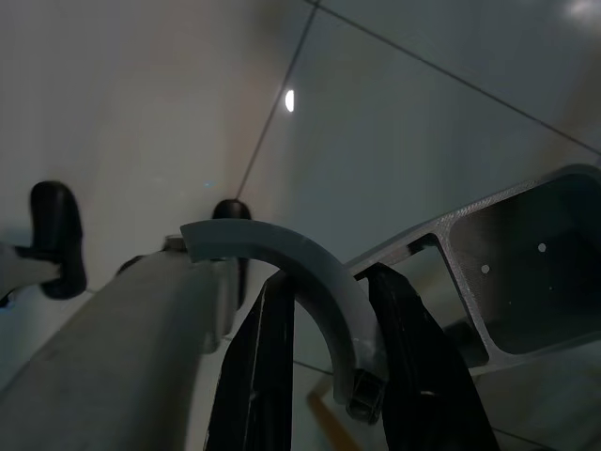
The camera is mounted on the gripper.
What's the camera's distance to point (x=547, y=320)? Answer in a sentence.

It's about 11.5 centimeters away.

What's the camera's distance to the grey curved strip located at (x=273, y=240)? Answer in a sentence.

It's about 9.0 centimeters away.

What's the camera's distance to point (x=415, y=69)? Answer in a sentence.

It's about 64.4 centimeters away.

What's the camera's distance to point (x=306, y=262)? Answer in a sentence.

It's about 8.7 centimeters away.

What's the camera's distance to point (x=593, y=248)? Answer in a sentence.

It's about 11.5 centimeters away.

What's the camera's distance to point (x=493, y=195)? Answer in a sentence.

It's about 12.2 centimeters away.

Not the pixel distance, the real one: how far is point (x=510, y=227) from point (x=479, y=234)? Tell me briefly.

roughly 1.1 centimeters

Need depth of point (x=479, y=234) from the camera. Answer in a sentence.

That's 11.8 centimeters.

